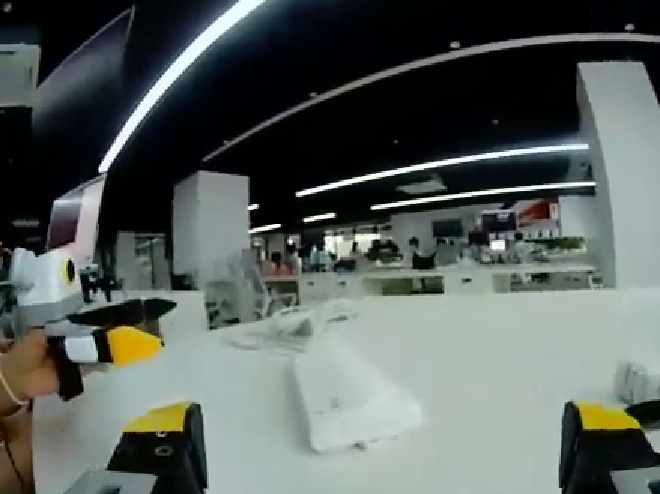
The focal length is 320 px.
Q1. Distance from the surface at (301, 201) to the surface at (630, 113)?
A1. 5.11 m

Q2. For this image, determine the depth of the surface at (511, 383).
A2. 0.30 m

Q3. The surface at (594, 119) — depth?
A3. 2.00 m

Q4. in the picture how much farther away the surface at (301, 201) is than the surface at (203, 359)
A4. 5.16 m

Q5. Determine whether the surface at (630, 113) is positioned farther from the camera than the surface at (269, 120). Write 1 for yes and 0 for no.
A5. 0

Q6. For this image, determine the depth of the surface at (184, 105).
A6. 3.37 m

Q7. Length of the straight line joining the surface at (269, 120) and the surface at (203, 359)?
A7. 3.78 m

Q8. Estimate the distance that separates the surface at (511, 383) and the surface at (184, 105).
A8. 4.16 m

